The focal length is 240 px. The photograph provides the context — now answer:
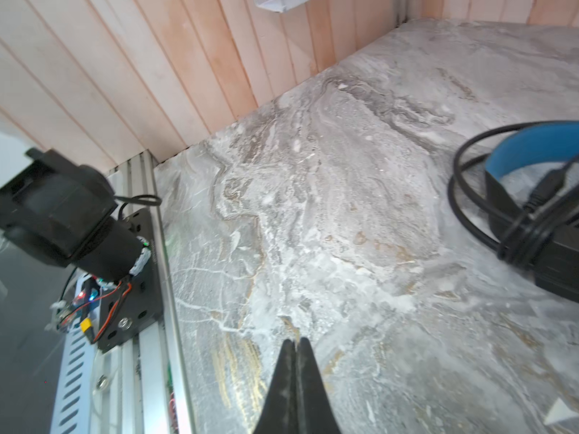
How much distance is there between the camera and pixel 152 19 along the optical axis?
0.45 meters

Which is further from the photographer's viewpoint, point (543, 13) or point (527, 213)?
point (543, 13)

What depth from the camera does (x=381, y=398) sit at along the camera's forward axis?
17.6cm

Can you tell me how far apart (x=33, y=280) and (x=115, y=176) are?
22.0 centimetres

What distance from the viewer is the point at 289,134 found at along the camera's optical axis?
16.69 inches

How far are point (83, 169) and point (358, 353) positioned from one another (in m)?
0.30

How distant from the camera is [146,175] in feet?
1.60

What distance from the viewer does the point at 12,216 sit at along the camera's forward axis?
0.21m

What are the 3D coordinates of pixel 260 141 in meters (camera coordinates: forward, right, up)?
(0.439, -0.053, 0.129)

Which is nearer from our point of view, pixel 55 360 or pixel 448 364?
pixel 448 364

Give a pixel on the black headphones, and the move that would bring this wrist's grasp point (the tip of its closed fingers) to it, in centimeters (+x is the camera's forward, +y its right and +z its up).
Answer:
(565, 210), offset (5.8, 17.7, 5.3)

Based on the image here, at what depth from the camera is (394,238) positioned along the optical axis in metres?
0.25

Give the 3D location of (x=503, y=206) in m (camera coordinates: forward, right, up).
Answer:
(0.184, 0.165, 0.008)

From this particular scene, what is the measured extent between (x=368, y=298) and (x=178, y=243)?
25.5 cm

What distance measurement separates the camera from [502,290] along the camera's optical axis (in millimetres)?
193

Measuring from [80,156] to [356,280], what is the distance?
599 millimetres

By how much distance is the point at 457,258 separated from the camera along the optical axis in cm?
21.7

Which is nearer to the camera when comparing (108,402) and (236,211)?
(108,402)
